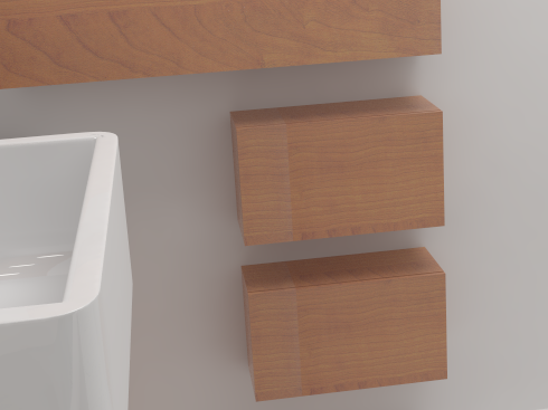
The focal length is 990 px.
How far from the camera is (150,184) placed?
6.97 ft

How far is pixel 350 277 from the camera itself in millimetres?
2103

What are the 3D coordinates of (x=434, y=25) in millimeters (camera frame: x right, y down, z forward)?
(315, -354, 1927)

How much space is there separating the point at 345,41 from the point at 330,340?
0.63 metres

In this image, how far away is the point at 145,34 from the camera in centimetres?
186

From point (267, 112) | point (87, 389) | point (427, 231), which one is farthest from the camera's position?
point (427, 231)

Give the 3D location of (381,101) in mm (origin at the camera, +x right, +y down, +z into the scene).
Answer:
(230, -222, 2105)

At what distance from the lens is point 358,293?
2.08 metres

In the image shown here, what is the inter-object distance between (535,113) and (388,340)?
596 millimetres

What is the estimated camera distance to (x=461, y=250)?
226 centimetres

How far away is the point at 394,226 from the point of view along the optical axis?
2046 millimetres

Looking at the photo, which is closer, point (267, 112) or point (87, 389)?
point (87, 389)

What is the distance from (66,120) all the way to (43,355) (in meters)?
1.29

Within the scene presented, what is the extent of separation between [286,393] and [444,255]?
1.56 feet

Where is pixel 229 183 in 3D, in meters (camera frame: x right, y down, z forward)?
(-0.10, -0.05, 2.15)

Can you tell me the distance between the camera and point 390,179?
79.2 inches

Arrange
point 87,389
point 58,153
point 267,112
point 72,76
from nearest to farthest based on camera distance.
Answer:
1. point 87,389
2. point 58,153
3. point 72,76
4. point 267,112

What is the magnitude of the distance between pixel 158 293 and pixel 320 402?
467 millimetres

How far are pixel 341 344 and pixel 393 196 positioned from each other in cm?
34

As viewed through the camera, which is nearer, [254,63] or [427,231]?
[254,63]

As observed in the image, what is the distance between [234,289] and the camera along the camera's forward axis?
222 centimetres

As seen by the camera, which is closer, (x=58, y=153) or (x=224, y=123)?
(x=58, y=153)

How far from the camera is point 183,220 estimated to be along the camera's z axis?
216cm
